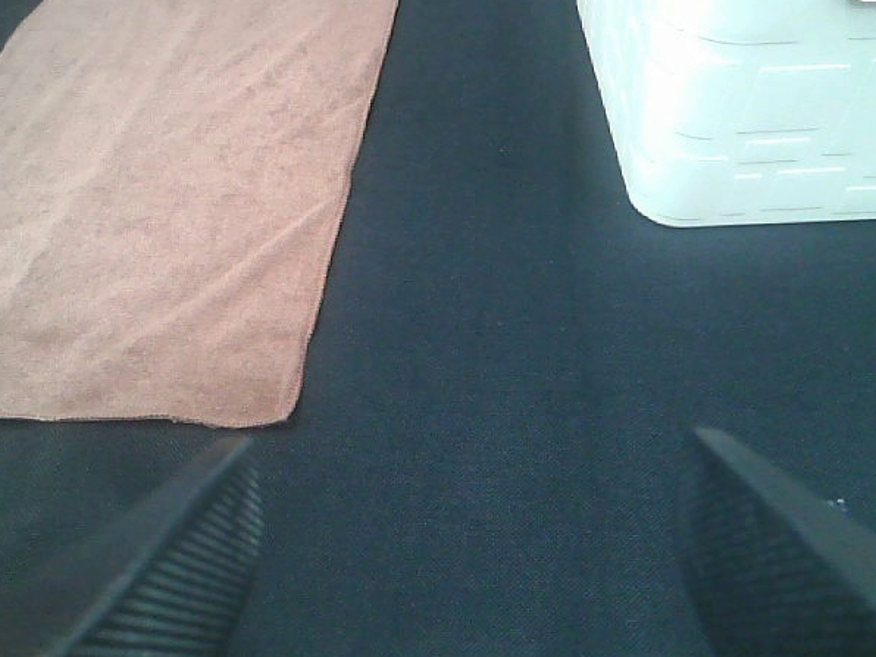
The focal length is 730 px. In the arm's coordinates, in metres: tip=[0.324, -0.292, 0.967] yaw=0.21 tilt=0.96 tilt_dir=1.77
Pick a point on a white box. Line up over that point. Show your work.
White box: at (767, 94)
Going straight down, the gripper lands: below the picture
Error right in the picture ~ 0.172 m
Error up in the picture ~ 0.268 m
Picture right, in the arm's axes = (cos(yaw), sin(yaw)) = (cos(0.21), sin(0.21)) = (0.978, 0.208)
Picture up, in the arm's axes = (-sin(yaw), cos(yaw)) = (-0.208, 0.978)
Move = error right * picture right + error up * picture up = 0.172 * (0.978, 0.208) + 0.268 * (-0.208, 0.978) = (0.112, 0.298) m
Goal = tip + move = (0.324, -0.292) + (0.112, 0.298) = (0.436, 0.006) m
Length of the move = sqrt(0.112**2 + 0.298**2) = 0.318 m
Lined up before moving (within 0.02 m)? 0.318 >= 0.02, so no
